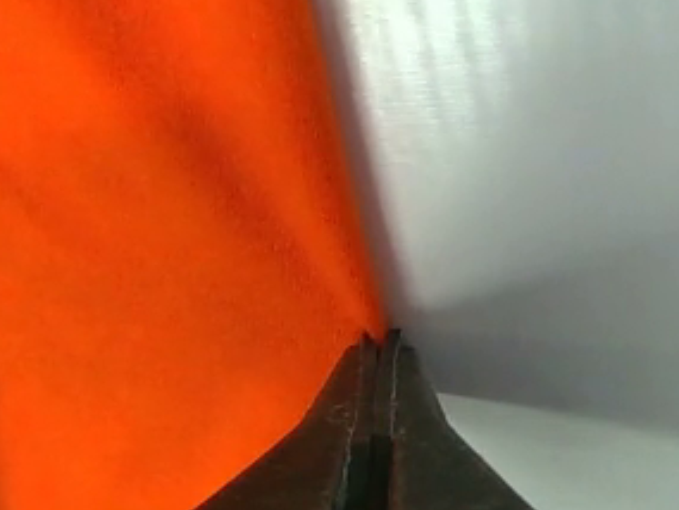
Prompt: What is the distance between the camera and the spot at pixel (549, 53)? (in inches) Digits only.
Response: 4.8

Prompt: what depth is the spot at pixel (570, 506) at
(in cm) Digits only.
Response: 16.4

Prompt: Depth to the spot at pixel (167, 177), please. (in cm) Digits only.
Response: 15.3

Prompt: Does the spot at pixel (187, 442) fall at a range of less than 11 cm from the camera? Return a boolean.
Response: False

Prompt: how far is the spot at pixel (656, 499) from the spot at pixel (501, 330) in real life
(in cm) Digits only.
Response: 4.2

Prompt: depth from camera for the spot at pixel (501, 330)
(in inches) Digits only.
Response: 5.8

